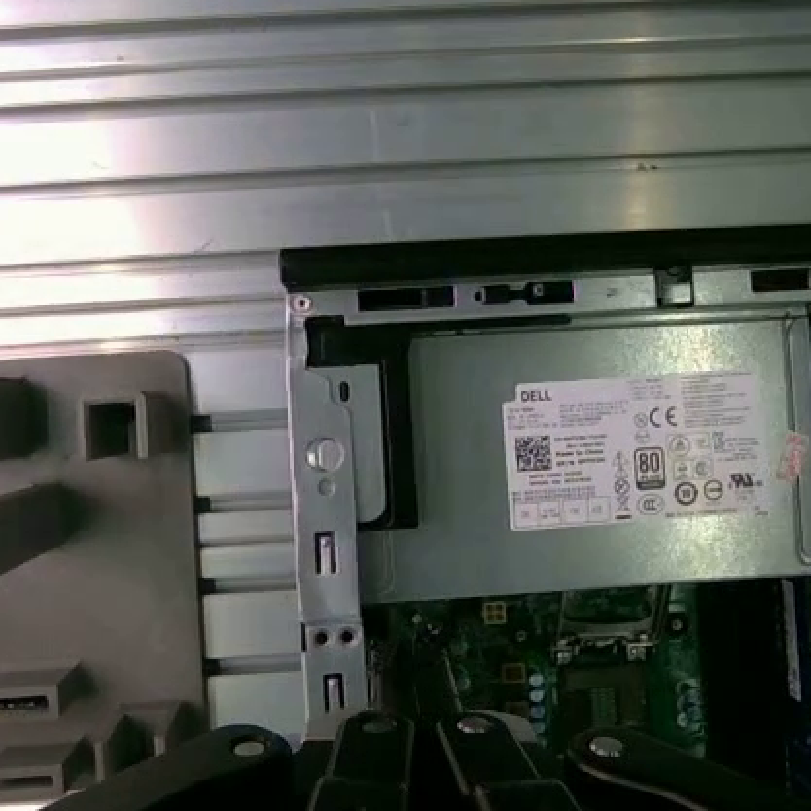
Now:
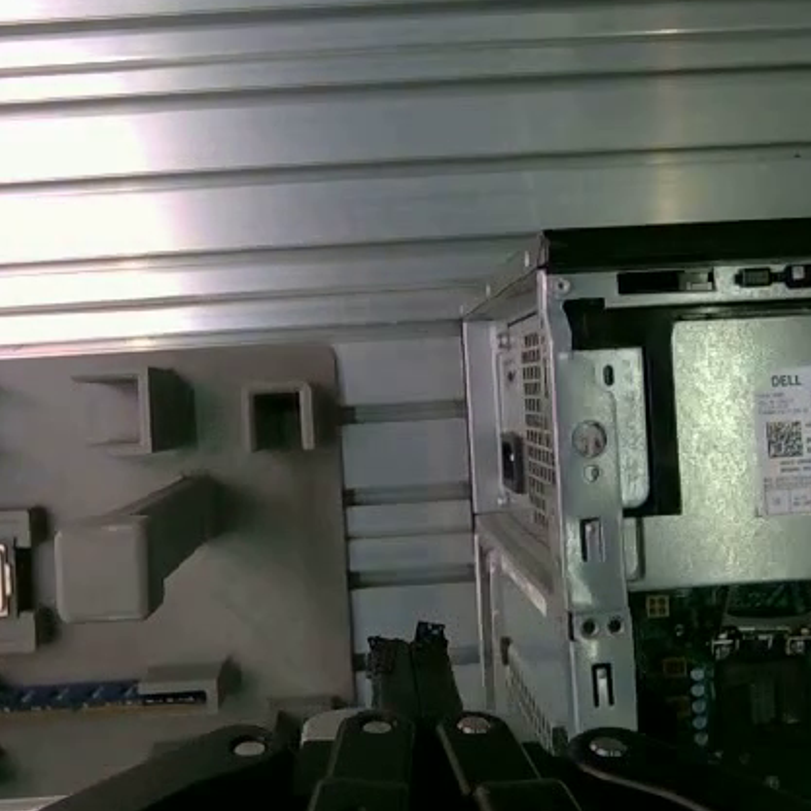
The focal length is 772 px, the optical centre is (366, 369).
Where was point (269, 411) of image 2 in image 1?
[114, 420]
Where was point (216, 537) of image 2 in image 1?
[63, 545]
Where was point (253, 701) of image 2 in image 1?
[105, 705]
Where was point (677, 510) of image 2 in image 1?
[415, 523]
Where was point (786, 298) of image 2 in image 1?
[526, 315]
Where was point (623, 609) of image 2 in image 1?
[354, 621]
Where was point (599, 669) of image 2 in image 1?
[331, 679]
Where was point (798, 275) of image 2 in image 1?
[538, 292]
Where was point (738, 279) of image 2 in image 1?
[477, 296]
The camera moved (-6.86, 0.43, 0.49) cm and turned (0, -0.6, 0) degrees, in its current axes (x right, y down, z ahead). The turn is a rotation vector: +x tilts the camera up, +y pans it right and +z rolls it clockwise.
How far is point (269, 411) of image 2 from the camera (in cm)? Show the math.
In image 1: (114, 420)
Lens distortion: small
Corrected for the turn = (114, 420) rotated by (0, 0.6, 0) degrees = (123, 420)
Shift in x = 123 - 269 = -146 px
Pixels from centre = 123 - 366 = -243 px
Depth = (focal length * move right - pixels from centre * move ahead) / shift = (772 * (-6.86) - (-243) * 0.49) / (-146) = (-5295.92 - (-119.07)) / (-146) = -5176.85 / (-146) = 35.5 cm
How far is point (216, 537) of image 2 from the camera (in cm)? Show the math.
In image 1: (63, 545)
Lens distortion: small
Corrected for the turn = (63, 545) rotated by (0, 0.6, 0) degrees = (72, 544)
Shift in x = 72 - 216 = -144 px
Pixels from centre = 72 - 366 = -294 px
Depth = (focal length * move right - pixels from centre * move ahead) / shift = (772 * (-6.86) - (-294) * 0.49) / (-144) = (-5295.92 - (-144.06)) / (-144) = -5151.86 / (-144) = 35.8 cm
